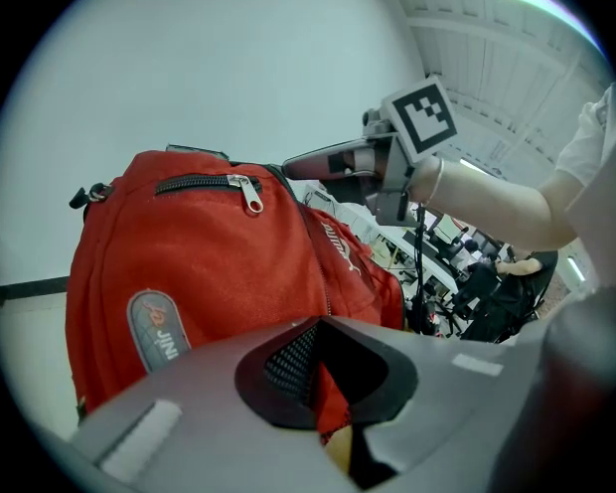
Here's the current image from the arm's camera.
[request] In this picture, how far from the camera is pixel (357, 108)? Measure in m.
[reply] Looks like 0.864 m.
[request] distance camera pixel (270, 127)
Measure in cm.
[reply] I'd say 66.9 cm.
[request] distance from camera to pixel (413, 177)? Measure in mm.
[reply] It's about 137 mm away.
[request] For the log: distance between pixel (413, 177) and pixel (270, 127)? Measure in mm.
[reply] It comes to 835 mm.
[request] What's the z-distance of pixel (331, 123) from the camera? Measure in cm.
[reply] 85.3 cm, roughly.
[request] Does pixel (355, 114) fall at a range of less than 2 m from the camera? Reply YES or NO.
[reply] YES
